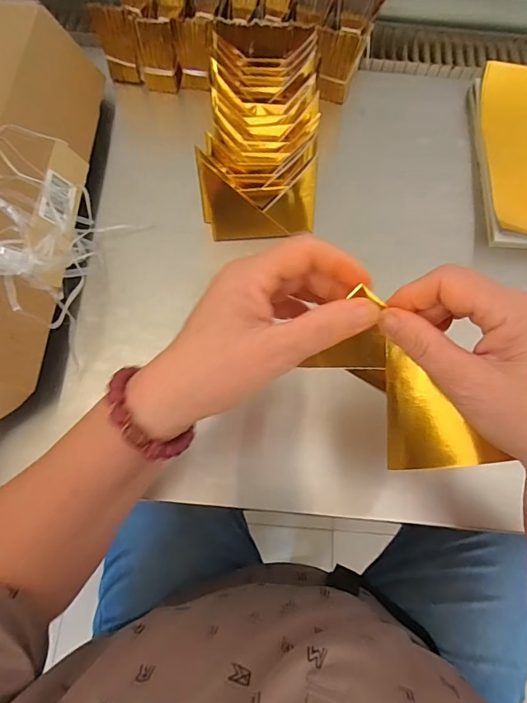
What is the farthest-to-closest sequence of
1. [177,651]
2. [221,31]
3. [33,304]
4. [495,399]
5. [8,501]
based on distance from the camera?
[221,31] > [33,304] > [8,501] > [177,651] > [495,399]

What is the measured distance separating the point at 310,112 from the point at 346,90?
11.3 cm

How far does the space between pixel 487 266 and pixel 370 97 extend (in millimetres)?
237

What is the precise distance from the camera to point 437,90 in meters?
0.520

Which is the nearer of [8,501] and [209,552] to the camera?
[8,501]

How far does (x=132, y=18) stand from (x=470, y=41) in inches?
16.20

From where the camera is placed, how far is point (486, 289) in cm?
22.3

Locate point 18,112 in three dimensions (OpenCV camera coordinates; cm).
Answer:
(-20.9, -20.4, 37.5)

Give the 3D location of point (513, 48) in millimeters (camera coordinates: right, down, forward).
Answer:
(311, -377, 548)

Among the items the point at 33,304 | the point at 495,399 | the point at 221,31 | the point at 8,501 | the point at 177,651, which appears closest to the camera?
the point at 495,399

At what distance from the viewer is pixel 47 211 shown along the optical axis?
0.378m

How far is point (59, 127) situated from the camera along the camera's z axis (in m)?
0.408

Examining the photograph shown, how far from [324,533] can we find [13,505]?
2.921 feet

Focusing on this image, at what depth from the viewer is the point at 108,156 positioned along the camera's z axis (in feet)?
1.594

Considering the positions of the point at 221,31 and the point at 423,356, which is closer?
the point at 423,356

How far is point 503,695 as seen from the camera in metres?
0.433

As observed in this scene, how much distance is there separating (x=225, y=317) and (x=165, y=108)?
418 millimetres

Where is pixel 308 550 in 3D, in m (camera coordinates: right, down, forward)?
(0.104, 0.458, 1.013)

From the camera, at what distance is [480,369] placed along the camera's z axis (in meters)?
0.224

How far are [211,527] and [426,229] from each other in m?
0.392

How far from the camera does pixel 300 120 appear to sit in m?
0.423

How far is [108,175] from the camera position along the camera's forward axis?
47.8cm

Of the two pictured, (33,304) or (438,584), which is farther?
(438,584)
